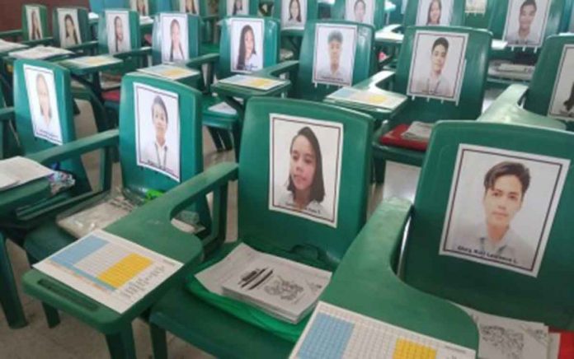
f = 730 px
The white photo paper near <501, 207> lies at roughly 1.65 meters from the camera.
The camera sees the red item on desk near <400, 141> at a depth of 2.54 meters.
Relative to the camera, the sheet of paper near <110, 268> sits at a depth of 1.50 meters.
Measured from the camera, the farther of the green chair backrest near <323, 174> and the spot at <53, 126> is the spot at <53, 126>.
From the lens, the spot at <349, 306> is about 1.39 meters away.
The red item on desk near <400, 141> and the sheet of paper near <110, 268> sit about 1.33 meters from each other.
